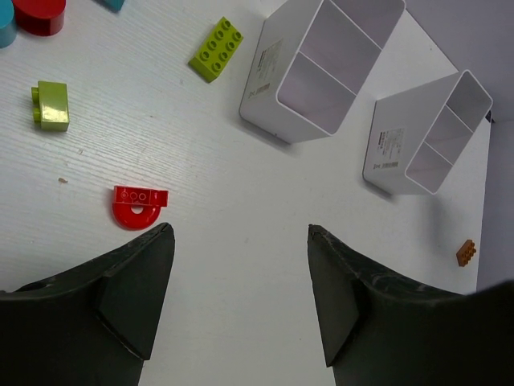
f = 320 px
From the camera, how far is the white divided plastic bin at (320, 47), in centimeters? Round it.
It's 36 cm away.
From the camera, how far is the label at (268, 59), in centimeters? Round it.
It's 35 cm away.
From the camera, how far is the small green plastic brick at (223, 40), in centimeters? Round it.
It's 34 cm away.
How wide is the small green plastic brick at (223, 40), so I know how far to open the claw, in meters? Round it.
Around 0.03 m, I'd say.
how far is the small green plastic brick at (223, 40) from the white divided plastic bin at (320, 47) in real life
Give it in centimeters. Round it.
Around 11 cm.
